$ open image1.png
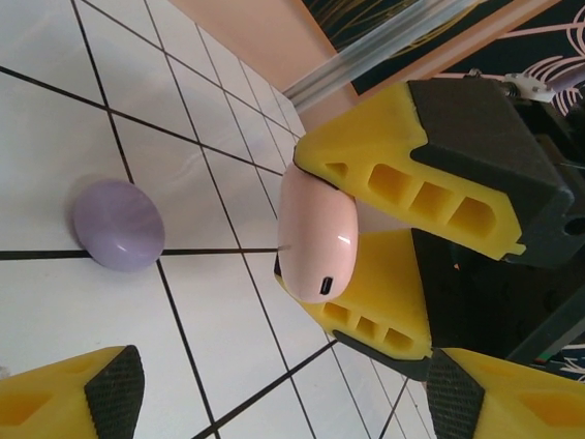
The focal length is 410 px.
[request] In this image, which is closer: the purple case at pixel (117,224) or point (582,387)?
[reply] Point (582,387).
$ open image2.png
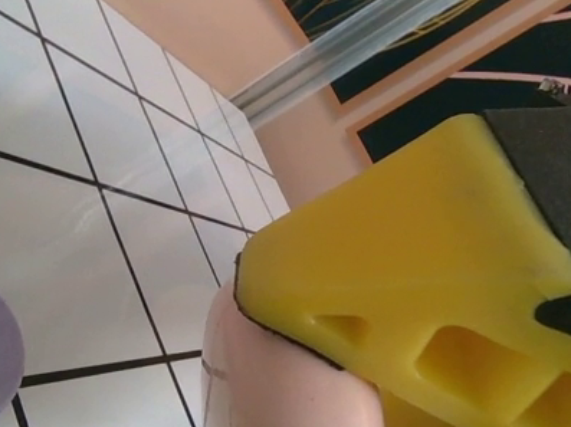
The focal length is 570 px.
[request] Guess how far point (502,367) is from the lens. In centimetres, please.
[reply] ~6.6 cm.
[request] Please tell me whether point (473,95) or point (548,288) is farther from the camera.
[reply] Point (473,95).
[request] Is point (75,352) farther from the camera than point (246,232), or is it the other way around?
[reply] Point (246,232).
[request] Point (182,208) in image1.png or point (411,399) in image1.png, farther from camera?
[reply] Point (411,399) in image1.png.
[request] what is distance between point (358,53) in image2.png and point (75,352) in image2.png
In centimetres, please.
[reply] ~61.0 cm.
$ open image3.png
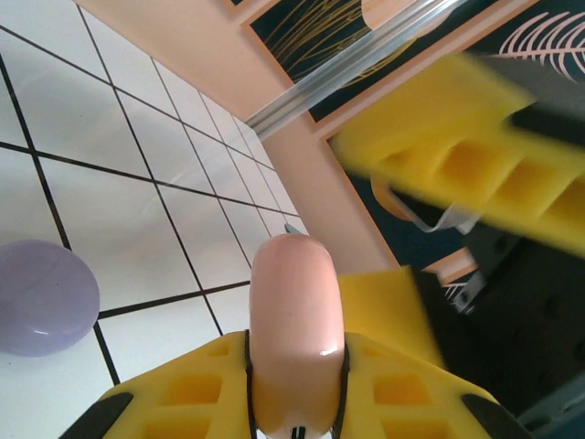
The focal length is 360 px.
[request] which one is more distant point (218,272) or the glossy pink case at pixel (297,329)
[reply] Point (218,272).
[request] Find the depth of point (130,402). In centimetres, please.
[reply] ~6.2 cm.
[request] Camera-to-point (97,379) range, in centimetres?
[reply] ~16.5 cm.
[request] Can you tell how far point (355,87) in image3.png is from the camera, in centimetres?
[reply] ~71.4 cm.
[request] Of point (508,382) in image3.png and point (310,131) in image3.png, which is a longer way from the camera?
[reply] Point (310,131) in image3.png.
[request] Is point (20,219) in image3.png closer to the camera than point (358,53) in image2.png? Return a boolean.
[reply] True
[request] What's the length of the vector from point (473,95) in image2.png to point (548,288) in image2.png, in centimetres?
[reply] ~68.9 cm.
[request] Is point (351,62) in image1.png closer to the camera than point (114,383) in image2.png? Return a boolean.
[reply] False
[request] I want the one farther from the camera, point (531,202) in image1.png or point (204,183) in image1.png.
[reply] Point (204,183) in image1.png.
